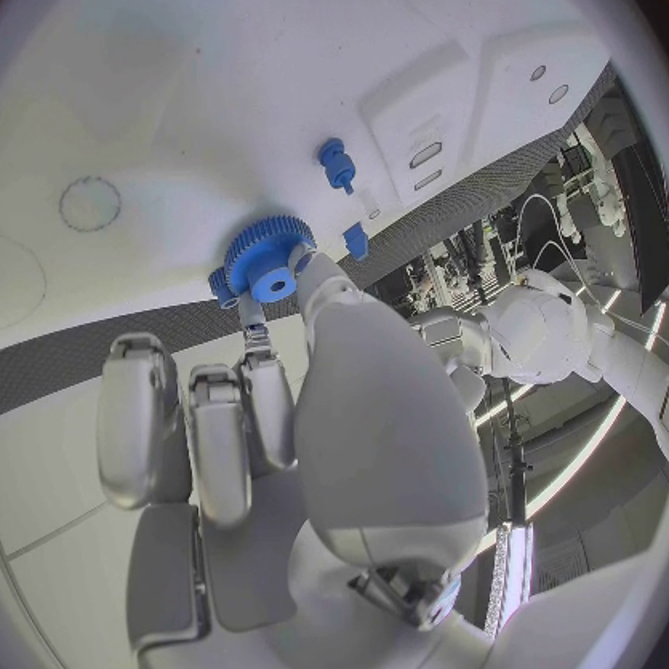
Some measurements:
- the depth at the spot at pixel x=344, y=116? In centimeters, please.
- 7.7 centimeters
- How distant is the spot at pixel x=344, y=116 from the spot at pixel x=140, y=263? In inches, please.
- 4.6 inches
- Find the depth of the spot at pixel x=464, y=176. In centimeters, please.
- 18.7 centimeters
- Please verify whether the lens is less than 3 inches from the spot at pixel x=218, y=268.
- nope
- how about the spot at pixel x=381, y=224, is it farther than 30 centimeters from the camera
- nope
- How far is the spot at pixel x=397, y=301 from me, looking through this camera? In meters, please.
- 1.901 meters
